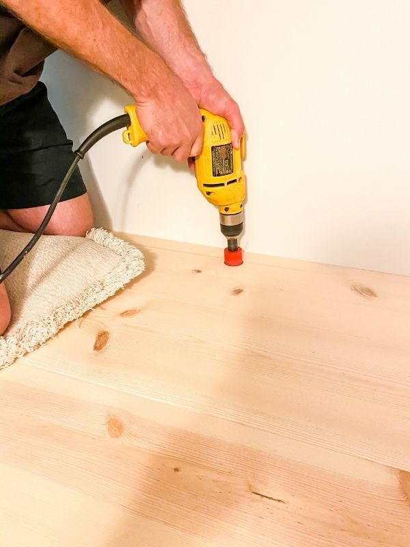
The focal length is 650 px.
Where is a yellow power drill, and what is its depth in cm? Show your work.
Position in the image: (212, 174)
Opposite edges: (133, 106), (242, 260)
Size in pixels = sqrt((242 - 133)^2 + (260 - 106)^2) = 189 px
Physical size ≈ 33.0 cm
Distance from the camera = focal length * physical size / size in pixels = 650 * 33.0 / 189 = 113.5 cm
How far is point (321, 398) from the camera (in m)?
0.97
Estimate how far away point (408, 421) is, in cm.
92.6
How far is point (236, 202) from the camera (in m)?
1.18
